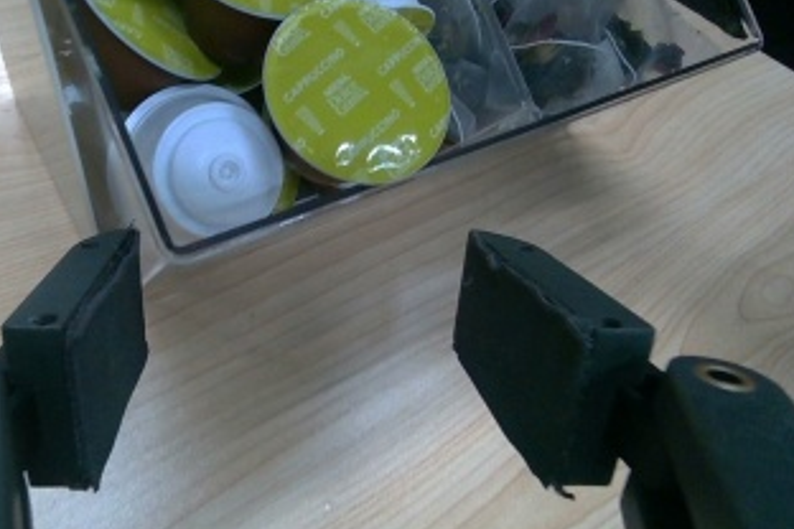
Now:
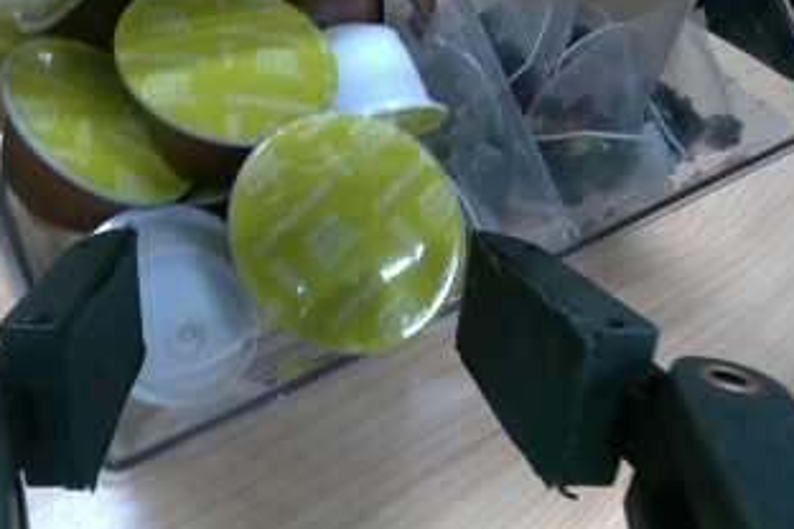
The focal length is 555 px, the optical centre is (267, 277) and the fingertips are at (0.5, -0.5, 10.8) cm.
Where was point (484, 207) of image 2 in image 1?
[465, 107]
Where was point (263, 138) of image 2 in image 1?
[289, 14]
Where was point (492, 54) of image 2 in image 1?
out of view
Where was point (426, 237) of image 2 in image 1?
[419, 98]
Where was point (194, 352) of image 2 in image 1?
[234, 186]
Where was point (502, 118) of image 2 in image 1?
[482, 35]
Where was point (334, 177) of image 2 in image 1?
[346, 47]
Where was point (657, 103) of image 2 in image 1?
[613, 32]
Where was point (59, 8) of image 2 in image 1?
out of view
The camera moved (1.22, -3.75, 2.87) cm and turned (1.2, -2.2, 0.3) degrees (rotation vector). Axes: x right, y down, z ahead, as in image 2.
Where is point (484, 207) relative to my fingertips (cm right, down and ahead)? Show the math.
In image 1: (465, 107)
Lens distortion: small
Without the rotation = (465, 107) rotated by (-1.2, 2.2, -0.3) degrees = (487, 116)
Parallax in y = 116 - 207 = -91 px
Pixels from centre = 116 - 277 = -161 px
Depth = (focal length * move down - pixels from centre * move ahead) / parallax = (555 * (-3.75) - (-161) * 2.87) / (-91) = (-2081.25 - (-462.07)) / (-91) = -1619.18 / (-91) = 17.8 cm
Right of the camera = (x - centre x) * depth / focal length = (484 - 267) * 17.8 / 555 = 7.0 cm
Down from the camera = (y - centre y) * depth / focal length = (207 - 277) * 17.8 / 555 = -2.2 cm
From the fingertips = (right, down, depth) - fingertips = (7.0, -2.2, 17.8) - (0.5, -0.5, 10.8) = (6.5, -1.7, 7.0) cm
Is that point where the fingertips would close? no
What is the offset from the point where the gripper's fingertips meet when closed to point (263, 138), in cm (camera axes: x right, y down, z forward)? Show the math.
In image 1: (289, 14)
Lens distortion: small
Without the rotation = (289, 14) rotated by (-1.2, 2.2, -0.3) degrees = (309, 27)
Parallax in y = 27 - 138 = -111 px
Pixels from centre = 27 - 277 = -250 px
Depth = (focal length * move down - pixels from centre * move ahead) / parallax = (555 * (-3.75) - (-250) * 2.87) / (-111) = (-2081.25 - (-717.5)) / (-111) = -1363.75 / (-111) = 12.3 cm
Right of the camera = (x - centre x) * depth / focal length = (263 - 267) * 12.3 / 555 = -0.1 cm
Down from the camera = (y - centre y) * depth / focal length = (138 - 277) * 12.3 / 555 = -3.1 cm
From the fingertips = (right, down, depth) - fingertips = (-0.1, -3.1, 12.3) - (0.5, -0.5, 10.8) = (-0.6, -2.6, 1.5) cm
Is that point where the fingertips would close? no
